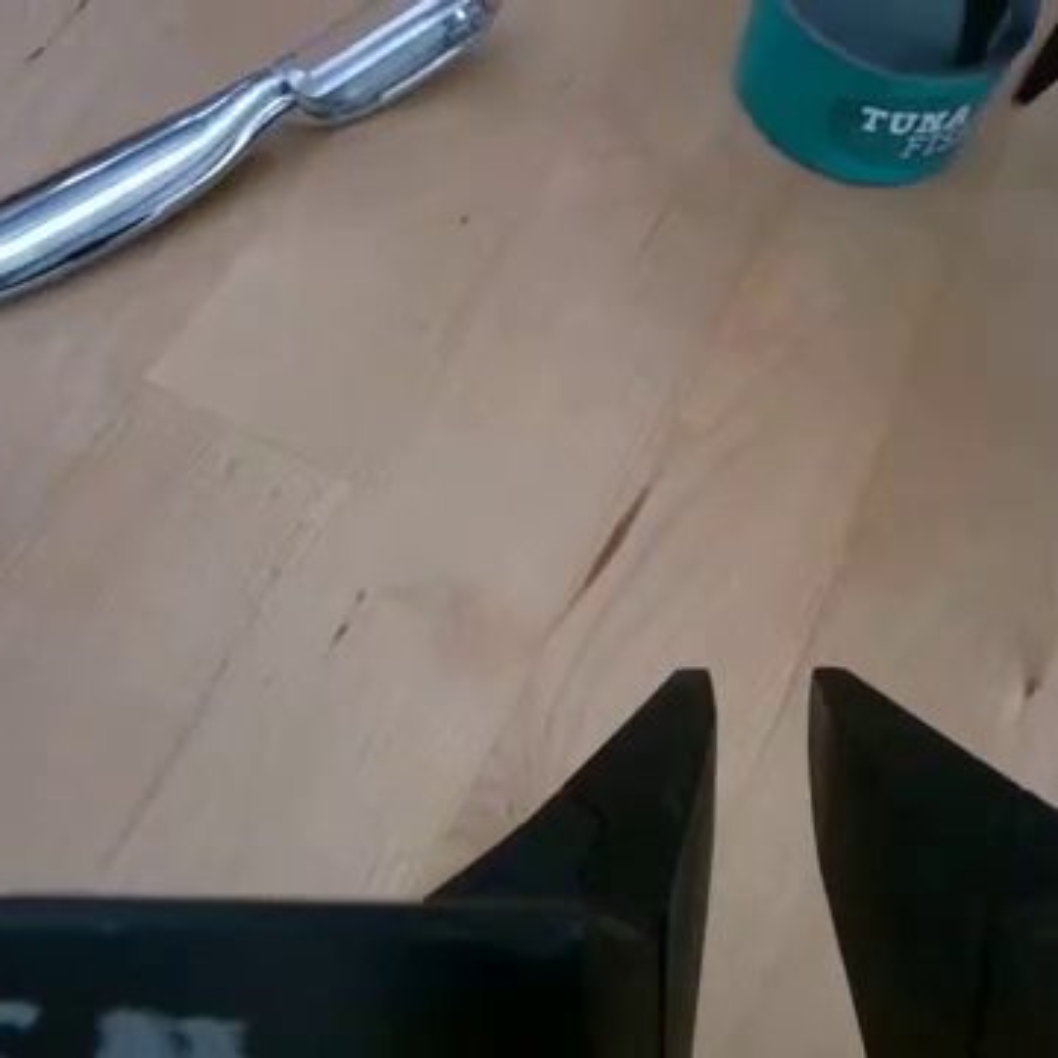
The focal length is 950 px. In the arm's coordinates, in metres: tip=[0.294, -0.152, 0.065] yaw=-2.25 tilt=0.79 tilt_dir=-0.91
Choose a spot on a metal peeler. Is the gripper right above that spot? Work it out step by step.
Metal peeler: pixel (160, 163)
Where the gripper would land: (639, 796)
Error right in the image ≈ -0.103 m
Error up in the image ≈ 0.123 m
Image right, in the arm's axes = (cos(yaw), sin(yaw)) = (cos(-2.25), sin(-2.25)) = (-0.628, -0.778)
Image up, in the arm's axes = (-sin(yaw), cos(yaw)) = (0.778, -0.628)
Move = error right · image right + error up · image up = -0.103 · (-0.628, -0.778) + 0.123 · (0.778, -0.628) = (0.160, 0.003) m
New position = tip + move = (0.294, -0.152) + (0.160, 0.003) = (0.454, -0.149) m
Distance to move = √(0.160² + 0.003²) = 0.160 m
Lined up (within 0.02 m)? 0.160 ≥ 0.02, so no
